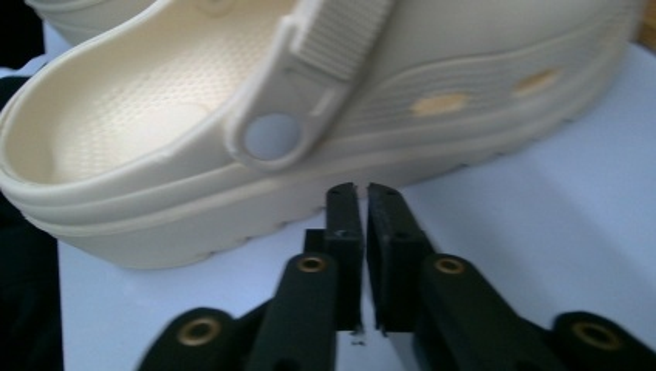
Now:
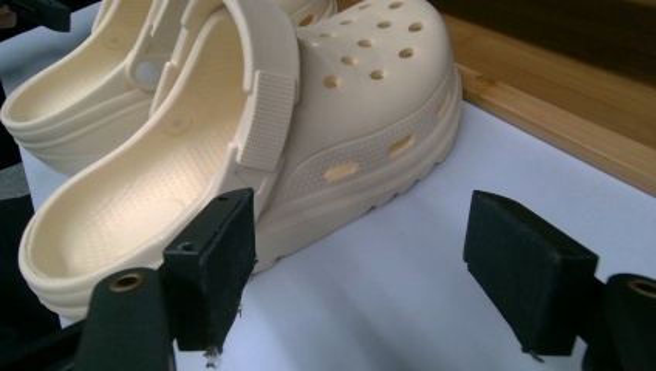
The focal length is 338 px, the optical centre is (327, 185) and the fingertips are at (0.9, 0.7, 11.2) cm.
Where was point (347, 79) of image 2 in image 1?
out of view
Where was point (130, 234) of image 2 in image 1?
[138, 139]
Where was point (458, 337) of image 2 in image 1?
out of view
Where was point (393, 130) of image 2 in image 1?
[534, 55]
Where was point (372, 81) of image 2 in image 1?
out of view
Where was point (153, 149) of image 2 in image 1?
[181, 30]
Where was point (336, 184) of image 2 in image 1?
[427, 123]
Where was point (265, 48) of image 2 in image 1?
out of view
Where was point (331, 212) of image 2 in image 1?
[408, 160]
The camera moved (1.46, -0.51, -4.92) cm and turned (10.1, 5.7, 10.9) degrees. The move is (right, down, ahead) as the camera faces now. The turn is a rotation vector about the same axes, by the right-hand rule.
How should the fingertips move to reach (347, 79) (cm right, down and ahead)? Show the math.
In image 1: out of view, so can't triangulate
Depth by eye ≈ 15.7 cm
Right of the camera = (x - centre x) × depth / focal length = (347 - 327) × 15.7 / 338 = 0.9 cm
Down from the camera = (y - centre y) × depth / focal length = (79 - 185) × 15.7 / 338 = -4.9 cm
From the fingertips = (right, down, depth) - fingertips = (0.9, -4.9, 15.7) - (0.9, 0.7, 11.2) = (0.0, -5.6, 4.5) cm
Is that point where the fingertips would close? no
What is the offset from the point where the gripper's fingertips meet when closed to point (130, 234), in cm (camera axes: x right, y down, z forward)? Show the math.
In image 1: (138, 139)
Lens distortion: small
Without the rotation = (138, 139) rotated by (-10.1, -5.7, -10.9) degrees = (91, 240)
Parallax in x = 91 - 130 = -39 px
Pixels from centre = 91 - 327 = -236 px
Depth = (focal length × move right - pixels from centre × move ahead) / parallax = (338 × 1.46 - (-236) × (-4.92)) / (-39) = (493.48 - 1161.12) / (-39) = -667.64 / (-39) = 17.1 cm
Right of the camera = (x - centre x) × depth / focal length = (130 - 327) × 17.1 / 338 = -10.0 cm
Down from the camera = (y - centre y) × depth / focal length = (234 - 185) × 17.1 / 338 = 2.5 cm
From the fingertips = (right, down, depth) - fingertips = (-10.0, 2.5, 17.1) - (0.9, 0.7, 11.2) = (-10.9, 1.8, 5.9) cm
Is that point where the fingertips would close? no
